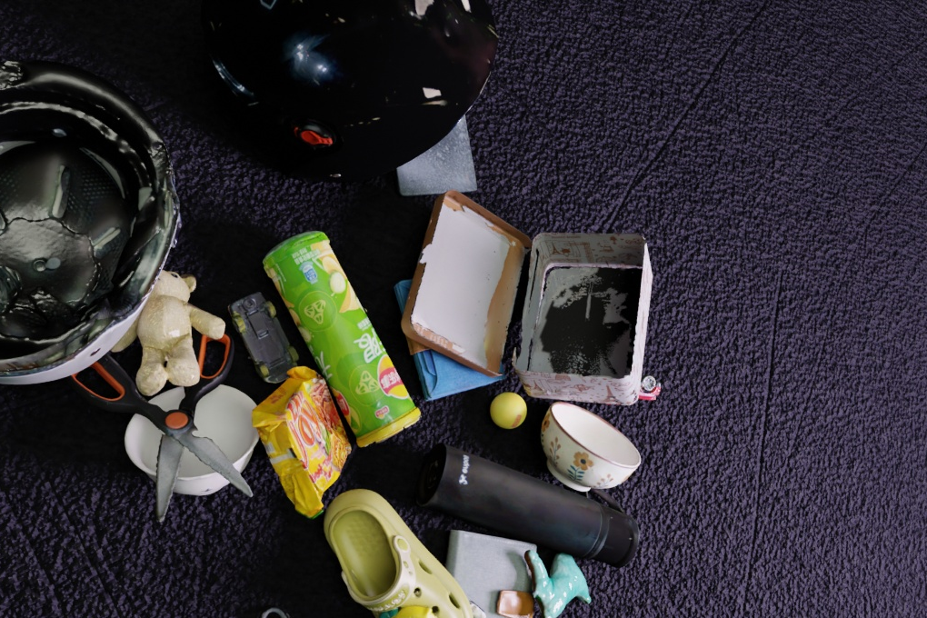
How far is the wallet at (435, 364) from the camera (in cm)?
90.9
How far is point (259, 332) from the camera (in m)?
0.811
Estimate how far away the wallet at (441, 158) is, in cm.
95.8
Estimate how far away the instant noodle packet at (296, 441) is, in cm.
77.7
